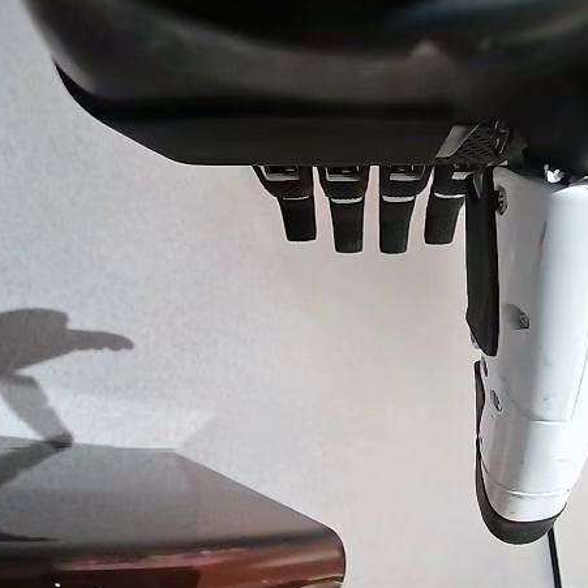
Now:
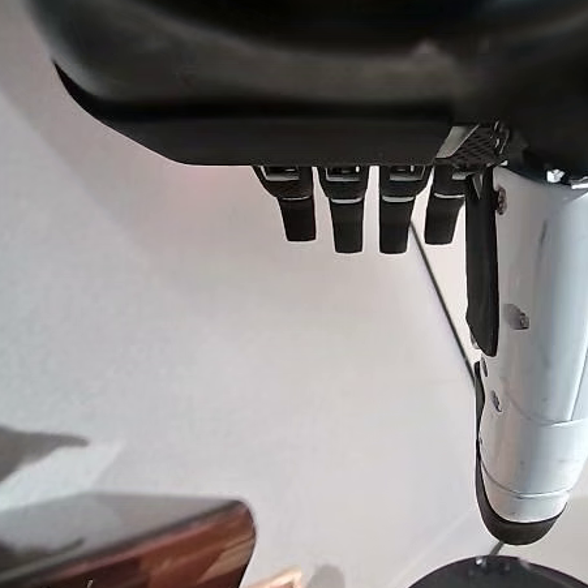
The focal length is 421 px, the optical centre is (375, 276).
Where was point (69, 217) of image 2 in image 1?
[236, 200]
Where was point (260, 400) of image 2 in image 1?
[348, 425]
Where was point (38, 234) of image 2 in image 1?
[208, 210]
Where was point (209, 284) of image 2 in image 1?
[332, 295]
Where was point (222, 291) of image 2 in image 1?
[341, 304]
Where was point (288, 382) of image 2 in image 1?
[378, 415]
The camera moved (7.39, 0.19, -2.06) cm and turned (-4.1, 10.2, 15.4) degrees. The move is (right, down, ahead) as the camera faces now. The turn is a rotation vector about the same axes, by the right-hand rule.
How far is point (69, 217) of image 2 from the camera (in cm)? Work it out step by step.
Match in image 1: (236, 200)
Lens distortion: small
Without the rotation = (236, 200) rotated by (4.1, -10.2, -15.4) degrees = (123, 215)
Disparity in x = 123 - 69 = 54 px
Pixels from centre = 123 - 375 = -252 px
Depth = (focal length * move right - pixels from centre * move ahead) / disparity = (421 * 7.39 - (-252) * (-2.06)) / 54 = (3111.19 - 519.12) / 54 = 2592.07 / 54 = 48.0 cm
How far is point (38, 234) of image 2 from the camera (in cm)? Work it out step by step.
Match in image 1: (208, 210)
Lens distortion: small
Without the rotation = (208, 210) rotated by (4.1, -10.2, -15.4) degrees = (94, 234)
Disparity in x = 94 - 38 = 56 px
Pixels from centre = 94 - 375 = -281 px
Depth = (focal length * move right - pixels from centre * move ahead) / disparity = (421 * 7.39 - (-281) * (-2.06)) / 56 = (3111.19 - 578.86) / 56 = 2532.33 / 56 = 45.2 cm
